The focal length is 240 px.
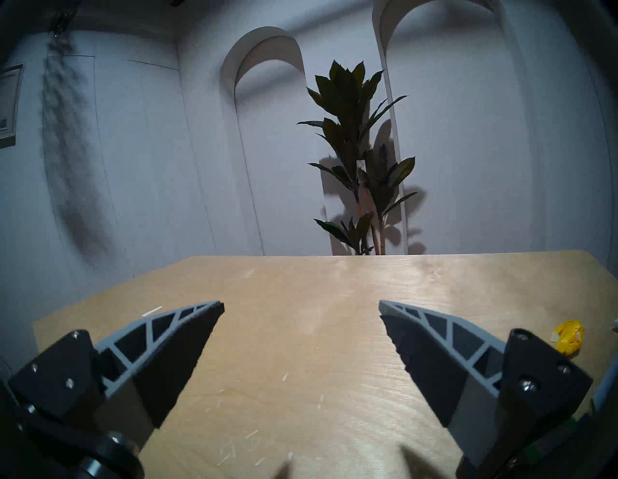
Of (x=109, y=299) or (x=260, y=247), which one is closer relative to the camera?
(x=109, y=299)

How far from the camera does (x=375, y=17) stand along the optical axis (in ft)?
3.93

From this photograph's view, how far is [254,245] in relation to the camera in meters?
2.17

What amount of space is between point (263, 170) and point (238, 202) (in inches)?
14.28

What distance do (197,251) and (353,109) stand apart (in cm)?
173.9

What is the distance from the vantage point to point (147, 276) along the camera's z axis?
75.7 centimetres

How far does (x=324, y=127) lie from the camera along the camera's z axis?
1.19 metres

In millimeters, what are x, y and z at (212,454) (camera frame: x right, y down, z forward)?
(-74, 177, 159)

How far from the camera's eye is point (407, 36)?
1.25 m

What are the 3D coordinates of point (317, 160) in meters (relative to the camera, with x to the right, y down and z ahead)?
(0.111, -0.583, 1.746)

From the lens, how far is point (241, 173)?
2.04m

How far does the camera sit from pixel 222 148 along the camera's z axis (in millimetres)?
1937

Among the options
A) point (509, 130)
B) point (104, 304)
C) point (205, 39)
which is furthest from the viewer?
point (205, 39)

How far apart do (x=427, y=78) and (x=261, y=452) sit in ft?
5.88

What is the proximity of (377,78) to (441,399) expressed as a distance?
4.372 ft

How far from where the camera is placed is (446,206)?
1.43m

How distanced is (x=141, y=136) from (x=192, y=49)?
0.93 m

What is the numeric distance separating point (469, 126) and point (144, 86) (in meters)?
2.36

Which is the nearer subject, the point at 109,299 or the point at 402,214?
the point at 109,299

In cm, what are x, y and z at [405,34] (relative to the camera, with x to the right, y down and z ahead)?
(65.3, -128.3, 125.5)

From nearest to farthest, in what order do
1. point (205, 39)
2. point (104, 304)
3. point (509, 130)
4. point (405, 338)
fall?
point (405, 338) < point (104, 304) < point (509, 130) < point (205, 39)

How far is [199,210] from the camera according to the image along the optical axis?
84.08 inches

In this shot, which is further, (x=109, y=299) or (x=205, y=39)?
(x=205, y=39)
